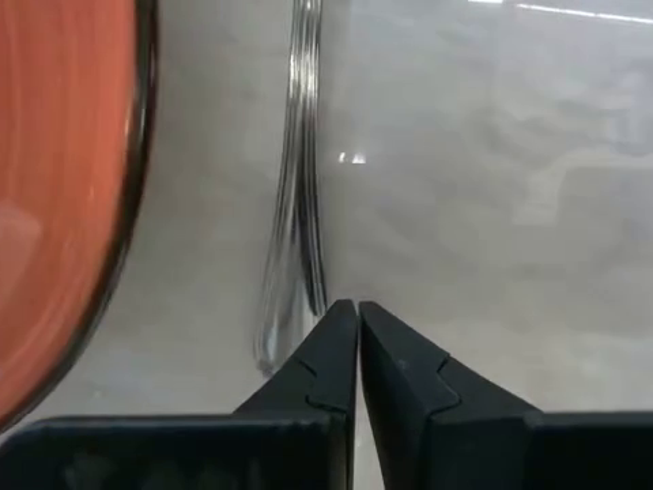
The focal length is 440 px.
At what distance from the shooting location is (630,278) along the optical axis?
0.105 metres

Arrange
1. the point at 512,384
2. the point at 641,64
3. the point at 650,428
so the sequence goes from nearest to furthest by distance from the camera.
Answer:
the point at 650,428 < the point at 641,64 < the point at 512,384

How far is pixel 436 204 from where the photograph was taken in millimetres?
109

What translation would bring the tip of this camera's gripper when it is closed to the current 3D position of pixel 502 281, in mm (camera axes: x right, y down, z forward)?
(34, -10, 2)

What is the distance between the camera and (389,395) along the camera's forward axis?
0.080 m

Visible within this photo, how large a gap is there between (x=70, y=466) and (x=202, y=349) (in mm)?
102

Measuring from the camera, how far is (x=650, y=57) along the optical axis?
3.59 inches

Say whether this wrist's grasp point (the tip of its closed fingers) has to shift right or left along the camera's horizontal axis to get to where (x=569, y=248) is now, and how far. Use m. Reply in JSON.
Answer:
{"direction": "right", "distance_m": 0.048}

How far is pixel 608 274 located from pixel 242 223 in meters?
0.092

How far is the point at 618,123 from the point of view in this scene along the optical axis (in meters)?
0.096

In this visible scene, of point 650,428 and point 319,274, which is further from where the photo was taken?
point 319,274

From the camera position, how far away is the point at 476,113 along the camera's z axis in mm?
101

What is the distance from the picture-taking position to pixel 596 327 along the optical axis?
11.0 cm

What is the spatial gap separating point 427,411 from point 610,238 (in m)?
0.070

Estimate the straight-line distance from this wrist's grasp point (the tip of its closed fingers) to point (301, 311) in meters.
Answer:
0.023

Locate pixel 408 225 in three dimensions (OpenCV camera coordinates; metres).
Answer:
(0.021, -0.005, 0.111)

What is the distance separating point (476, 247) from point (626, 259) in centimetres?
3.4

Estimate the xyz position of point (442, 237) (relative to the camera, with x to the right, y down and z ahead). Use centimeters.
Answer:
(2.9, -0.2, 11.0)

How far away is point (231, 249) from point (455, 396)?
0.077m

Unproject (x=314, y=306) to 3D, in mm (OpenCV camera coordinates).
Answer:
(-3, 17, 123)

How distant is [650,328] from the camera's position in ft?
0.351

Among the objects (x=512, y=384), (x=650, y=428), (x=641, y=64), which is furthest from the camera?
(x=512, y=384)

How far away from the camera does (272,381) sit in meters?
0.066

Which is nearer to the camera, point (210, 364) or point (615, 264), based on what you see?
point (615, 264)

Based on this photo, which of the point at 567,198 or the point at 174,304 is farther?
the point at 174,304

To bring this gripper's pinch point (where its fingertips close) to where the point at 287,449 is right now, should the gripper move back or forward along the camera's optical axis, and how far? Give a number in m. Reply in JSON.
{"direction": "back", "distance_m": 0.074}
